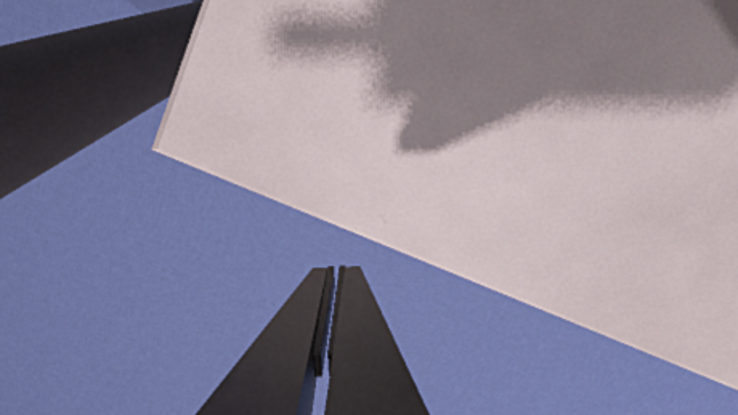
What direction, left or right, puts the gripper in line with point x=438, y=193? Answer in JSON. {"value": "right"}
Before grasping point x=389, y=117, what lateral and vertical alignment move is needed, in centimeters? Answer in JSON. Positive means left and up. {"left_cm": -1.2, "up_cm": 2.5}
Forward gap along the gripper's pointing direction between gripper tips and point x=389, y=117, in centimeters? Answer in JSON. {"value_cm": 4.0}
What's the remaining forward stroke to point x=438, y=193, in centimeters? Answer in JSON. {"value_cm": 3.9}
